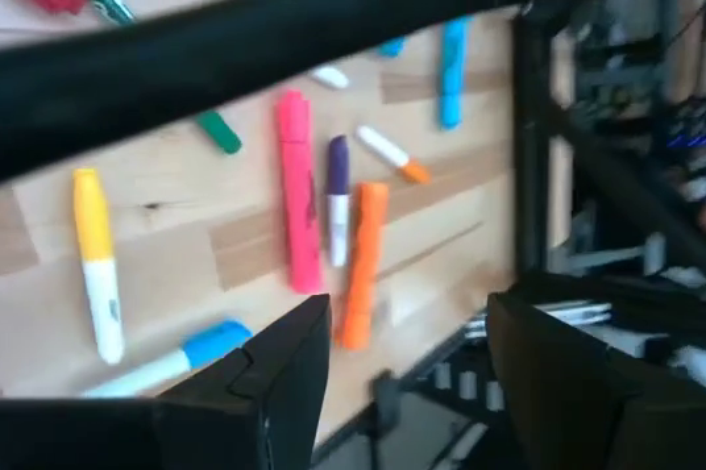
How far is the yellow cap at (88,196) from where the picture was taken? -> 17.8 cm, roughly.
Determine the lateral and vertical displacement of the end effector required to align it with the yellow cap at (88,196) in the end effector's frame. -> Jog 13.0 cm left and 1.2 cm up.
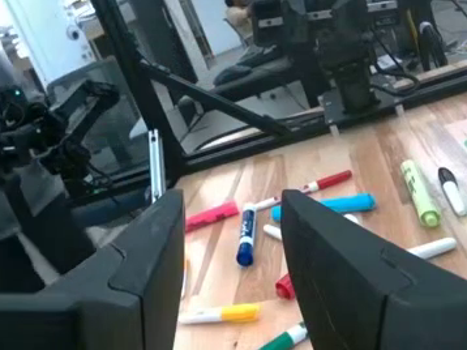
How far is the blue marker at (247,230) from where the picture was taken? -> 50.1 cm, roughly.
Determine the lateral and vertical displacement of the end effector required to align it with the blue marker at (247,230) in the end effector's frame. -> Jog 5.3 cm right and 22.9 cm down.
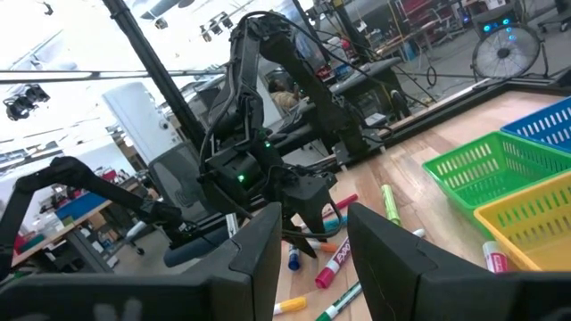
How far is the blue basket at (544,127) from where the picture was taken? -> 39.2 cm, roughly.
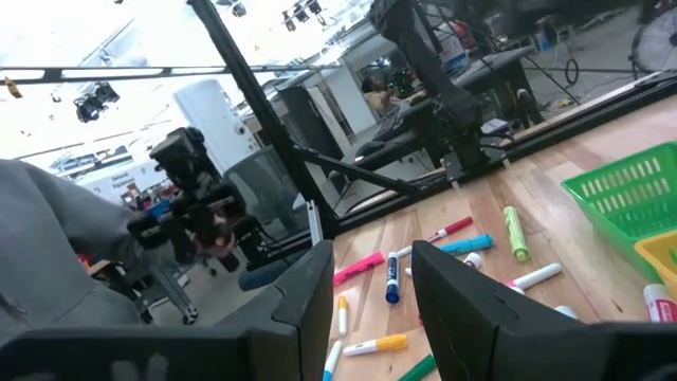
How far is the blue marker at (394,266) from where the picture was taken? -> 52.2 cm, roughly.
